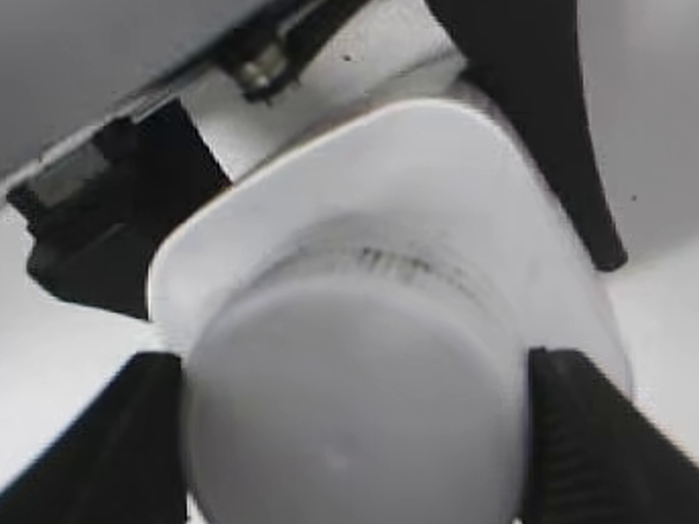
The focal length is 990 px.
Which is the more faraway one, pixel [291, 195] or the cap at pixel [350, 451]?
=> Pixel [291, 195].
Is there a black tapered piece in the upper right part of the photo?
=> Yes, a black piece narrows to a rounded tip there.
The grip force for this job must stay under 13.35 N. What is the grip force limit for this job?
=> 13.35 N
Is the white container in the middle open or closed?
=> It is closed, with its round top in place.
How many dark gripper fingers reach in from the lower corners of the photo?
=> There are two dark gripper fingers.
